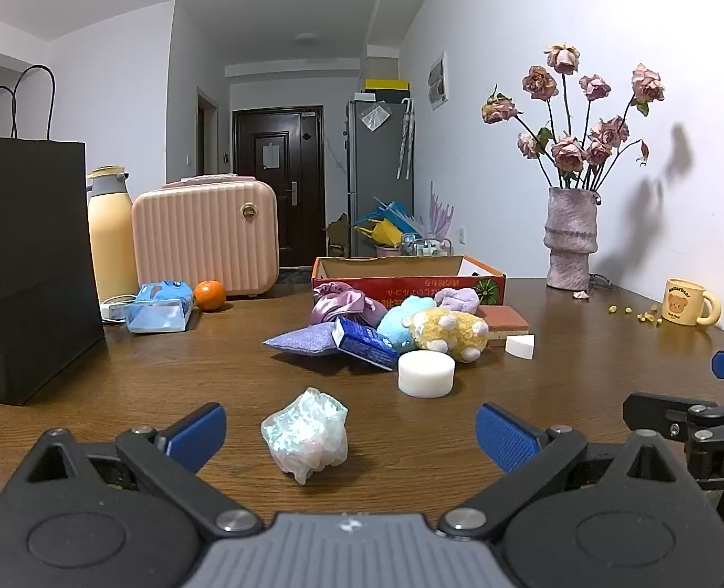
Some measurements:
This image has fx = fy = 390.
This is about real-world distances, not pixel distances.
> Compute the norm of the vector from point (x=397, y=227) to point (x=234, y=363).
8.5 feet
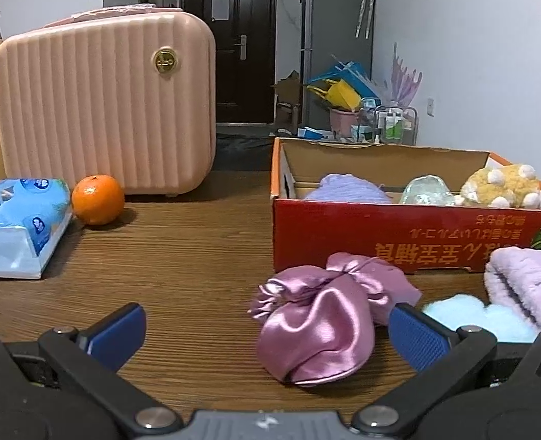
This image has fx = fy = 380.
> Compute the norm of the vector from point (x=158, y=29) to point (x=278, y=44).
14.5 feet
